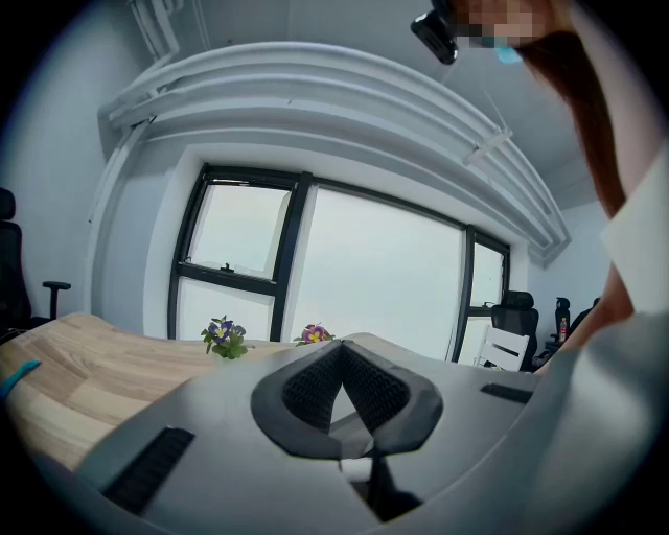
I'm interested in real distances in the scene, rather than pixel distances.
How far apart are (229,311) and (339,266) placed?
0.89 meters

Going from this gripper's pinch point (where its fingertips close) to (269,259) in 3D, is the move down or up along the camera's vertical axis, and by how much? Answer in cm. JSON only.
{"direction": "up", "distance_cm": 10.4}

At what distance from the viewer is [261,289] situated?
3.376 feet

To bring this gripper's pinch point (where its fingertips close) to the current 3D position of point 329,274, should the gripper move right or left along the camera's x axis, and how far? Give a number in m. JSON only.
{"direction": "left", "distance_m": 0.056}

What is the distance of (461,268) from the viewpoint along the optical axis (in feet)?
4.40

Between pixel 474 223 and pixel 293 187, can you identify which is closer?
pixel 293 187

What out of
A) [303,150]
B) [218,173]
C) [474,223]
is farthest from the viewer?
[474,223]

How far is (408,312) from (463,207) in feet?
3.31

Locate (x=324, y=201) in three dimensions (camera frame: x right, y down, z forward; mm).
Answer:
(-92, -516, 1185)

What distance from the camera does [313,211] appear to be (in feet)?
3.83

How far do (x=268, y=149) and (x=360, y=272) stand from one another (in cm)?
108.6

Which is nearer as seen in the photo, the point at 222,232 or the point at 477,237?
the point at 222,232

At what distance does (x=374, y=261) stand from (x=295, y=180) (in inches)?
34.78

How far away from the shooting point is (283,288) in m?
1.02

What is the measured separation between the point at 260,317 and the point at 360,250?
35.12 inches

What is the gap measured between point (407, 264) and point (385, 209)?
1.641 feet

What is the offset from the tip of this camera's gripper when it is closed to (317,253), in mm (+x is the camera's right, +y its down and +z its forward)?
(-149, -152, 1048)

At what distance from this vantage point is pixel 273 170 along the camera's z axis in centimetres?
108.8

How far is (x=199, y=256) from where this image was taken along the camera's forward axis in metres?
1.02

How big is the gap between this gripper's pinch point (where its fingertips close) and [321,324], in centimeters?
109.7

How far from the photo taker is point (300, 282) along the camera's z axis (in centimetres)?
113.2

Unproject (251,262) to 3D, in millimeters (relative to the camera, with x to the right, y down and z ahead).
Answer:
(-625, -28, 1080)

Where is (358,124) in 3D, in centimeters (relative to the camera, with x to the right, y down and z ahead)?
(14.1, -92.2, 81.5)

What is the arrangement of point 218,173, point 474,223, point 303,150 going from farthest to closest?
point 474,223 → point 218,173 → point 303,150

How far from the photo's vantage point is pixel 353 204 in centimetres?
121.6

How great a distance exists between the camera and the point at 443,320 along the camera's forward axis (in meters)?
1.28
